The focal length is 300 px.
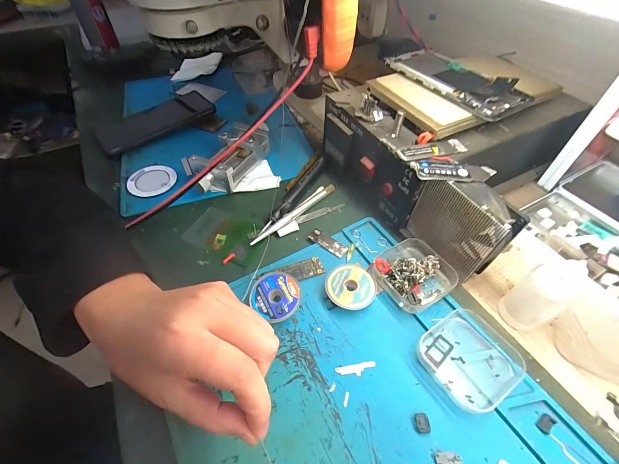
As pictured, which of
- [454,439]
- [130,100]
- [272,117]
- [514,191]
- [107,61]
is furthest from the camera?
[107,61]

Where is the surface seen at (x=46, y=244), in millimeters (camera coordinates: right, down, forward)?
(-211, 10, 240)

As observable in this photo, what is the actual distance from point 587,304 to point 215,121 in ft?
1.635

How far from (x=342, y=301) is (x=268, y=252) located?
97mm

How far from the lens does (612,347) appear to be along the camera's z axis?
252 millimetres

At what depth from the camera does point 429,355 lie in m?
0.240

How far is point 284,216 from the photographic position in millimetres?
337

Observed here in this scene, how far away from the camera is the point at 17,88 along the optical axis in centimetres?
96.1

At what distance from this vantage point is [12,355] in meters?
0.277

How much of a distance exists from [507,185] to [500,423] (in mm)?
274

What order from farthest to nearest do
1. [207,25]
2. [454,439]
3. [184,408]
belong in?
1. [207,25]
2. [454,439]
3. [184,408]

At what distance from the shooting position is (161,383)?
0.176 metres

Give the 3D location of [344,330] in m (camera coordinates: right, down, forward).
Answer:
(0.030, 0.085, 0.259)

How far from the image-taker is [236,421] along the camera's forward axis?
0.176 meters

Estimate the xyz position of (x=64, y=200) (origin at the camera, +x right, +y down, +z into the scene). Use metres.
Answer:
(-0.222, -0.028, 0.272)

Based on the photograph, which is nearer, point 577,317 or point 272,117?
point 577,317

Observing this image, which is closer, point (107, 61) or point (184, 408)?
point (184, 408)

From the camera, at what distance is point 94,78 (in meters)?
0.553

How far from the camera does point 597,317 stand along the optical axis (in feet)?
0.870

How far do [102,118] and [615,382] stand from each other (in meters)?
0.692

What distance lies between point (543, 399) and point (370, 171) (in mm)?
239

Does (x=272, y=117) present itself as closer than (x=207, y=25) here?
No
